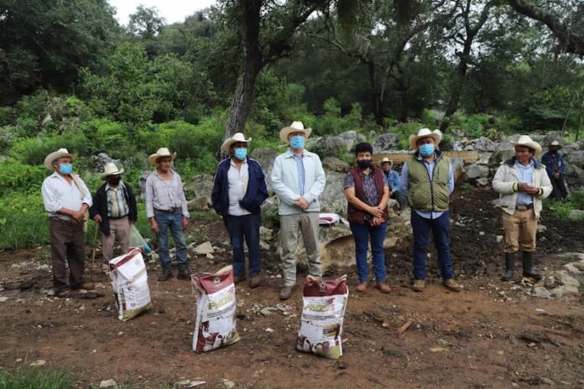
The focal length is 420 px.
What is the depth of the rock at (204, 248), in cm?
706.1
